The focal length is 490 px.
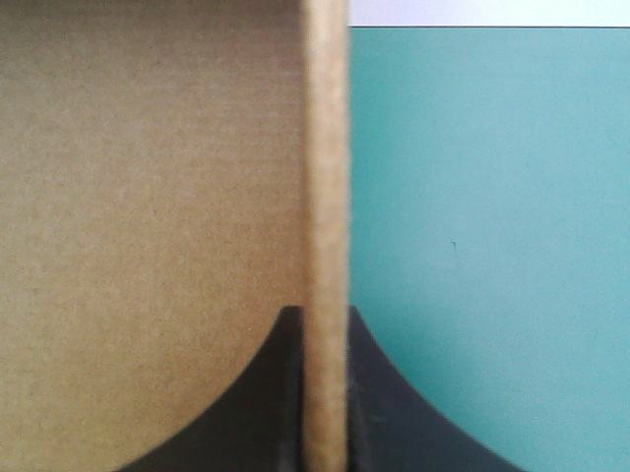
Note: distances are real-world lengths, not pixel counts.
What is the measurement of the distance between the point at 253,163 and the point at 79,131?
5.6cm

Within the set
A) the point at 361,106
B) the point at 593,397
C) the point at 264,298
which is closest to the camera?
the point at 264,298

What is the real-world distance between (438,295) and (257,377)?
30.1cm

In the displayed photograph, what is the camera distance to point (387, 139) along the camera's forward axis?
0.432 metres

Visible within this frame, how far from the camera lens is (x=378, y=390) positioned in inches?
3.20

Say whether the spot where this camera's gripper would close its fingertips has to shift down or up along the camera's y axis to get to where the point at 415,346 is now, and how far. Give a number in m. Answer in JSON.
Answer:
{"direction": "down", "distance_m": 0.065}

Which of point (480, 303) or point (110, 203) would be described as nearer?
point (110, 203)

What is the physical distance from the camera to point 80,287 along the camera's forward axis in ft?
0.518

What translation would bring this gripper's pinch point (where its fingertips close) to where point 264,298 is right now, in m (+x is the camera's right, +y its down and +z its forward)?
(-0.017, -0.005, 0.029)

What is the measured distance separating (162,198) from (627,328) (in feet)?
1.045

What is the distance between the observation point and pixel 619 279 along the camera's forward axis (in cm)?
33.8

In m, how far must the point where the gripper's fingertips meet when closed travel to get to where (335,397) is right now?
0.044

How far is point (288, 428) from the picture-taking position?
70mm

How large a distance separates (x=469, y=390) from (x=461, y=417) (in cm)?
1.8

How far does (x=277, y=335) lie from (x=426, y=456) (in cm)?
4.4

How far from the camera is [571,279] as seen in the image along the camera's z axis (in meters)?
0.346

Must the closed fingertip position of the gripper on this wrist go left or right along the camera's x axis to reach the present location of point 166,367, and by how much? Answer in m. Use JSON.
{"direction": "left", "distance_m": 0.049}

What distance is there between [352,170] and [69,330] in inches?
11.89

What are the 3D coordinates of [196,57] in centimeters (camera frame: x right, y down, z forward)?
(-3.6, -4.7, 14.8)

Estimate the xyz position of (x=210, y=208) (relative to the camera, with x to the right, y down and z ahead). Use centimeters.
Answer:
(-3.2, -0.1, 15.1)

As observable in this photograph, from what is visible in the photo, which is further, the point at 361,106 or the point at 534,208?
the point at 361,106

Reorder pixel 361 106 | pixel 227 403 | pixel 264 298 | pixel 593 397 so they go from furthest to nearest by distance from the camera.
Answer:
pixel 361 106 > pixel 593 397 > pixel 264 298 > pixel 227 403

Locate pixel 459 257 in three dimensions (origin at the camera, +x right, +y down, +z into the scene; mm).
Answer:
(111, 34, 373)

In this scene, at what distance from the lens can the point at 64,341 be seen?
0.526ft

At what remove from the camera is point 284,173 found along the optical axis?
148 mm

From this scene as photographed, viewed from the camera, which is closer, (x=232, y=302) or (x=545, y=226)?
(x=232, y=302)

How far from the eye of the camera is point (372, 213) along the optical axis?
0.407m
